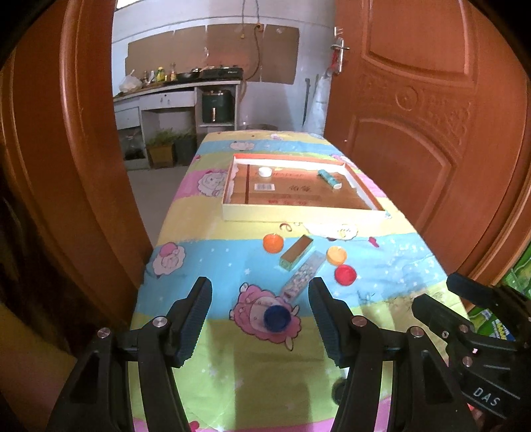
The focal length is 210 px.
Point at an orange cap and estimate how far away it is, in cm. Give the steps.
Location: (273, 243)
Edges: (262, 243), (283, 243)
Size in pixels = 283 − 262 = 21 px
True size ≈ 3.1 cm
Depth = focal length × true size ÷ size in pixels = 210 × 3.1 ÷ 21 = 31.0 cm
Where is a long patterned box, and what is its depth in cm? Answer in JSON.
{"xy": [304, 274], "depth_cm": 24.5}
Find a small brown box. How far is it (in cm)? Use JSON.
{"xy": [296, 252], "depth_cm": 27.4}
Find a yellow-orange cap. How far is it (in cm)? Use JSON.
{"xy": [336, 255], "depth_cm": 28.2}
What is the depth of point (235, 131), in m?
0.79
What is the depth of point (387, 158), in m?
0.63
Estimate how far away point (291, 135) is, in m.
0.78
